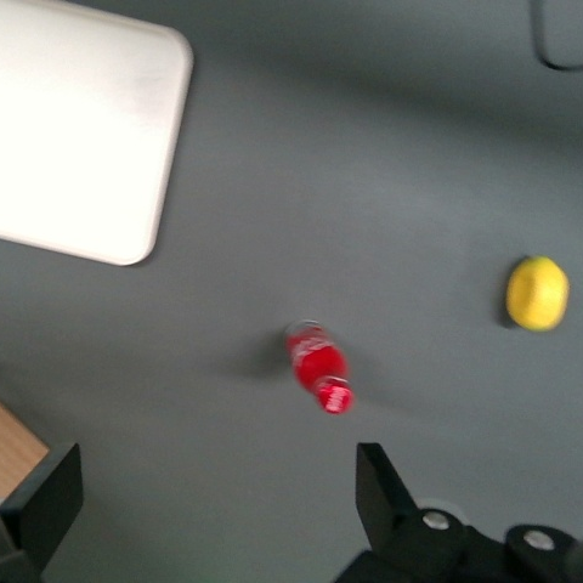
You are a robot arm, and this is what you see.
**Question:** Sighting down the gripper, is the red bottle within 0.05 m of that line?
**Answer:** No

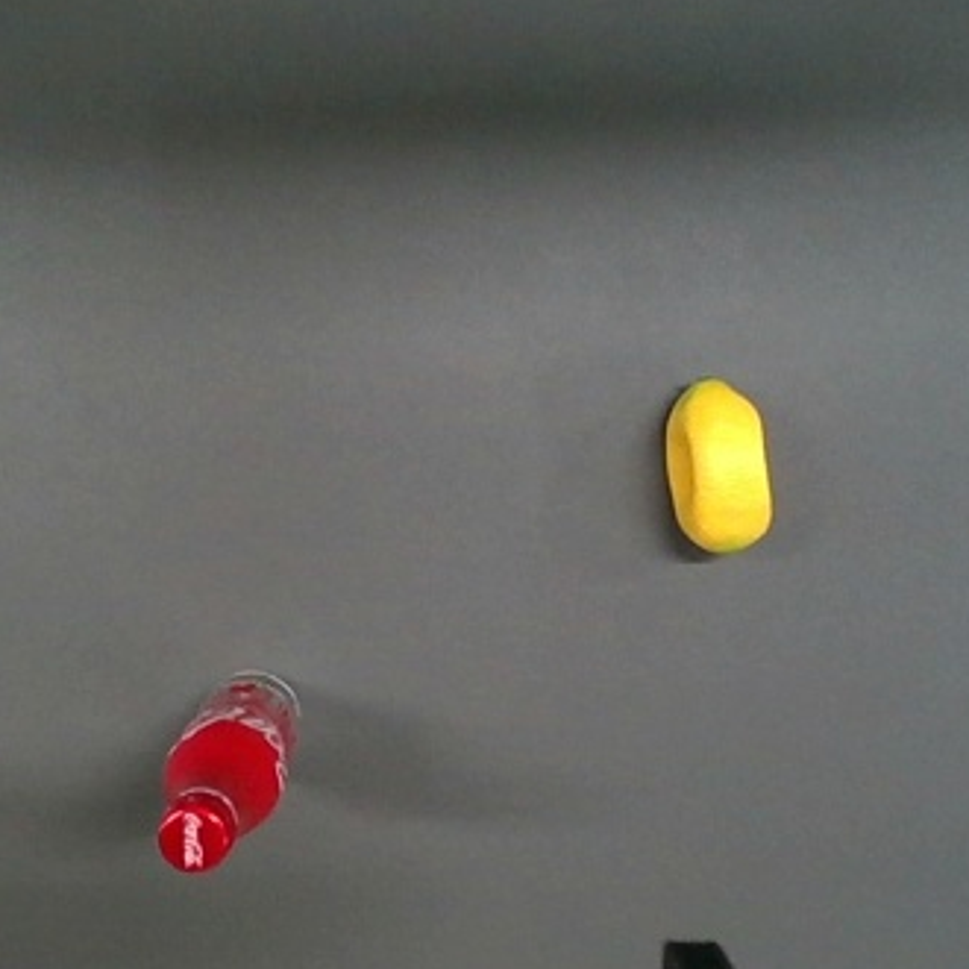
**Question:** Sighting down the gripper, is the red bottle within 0.05 m of that line?
**Answer:** No

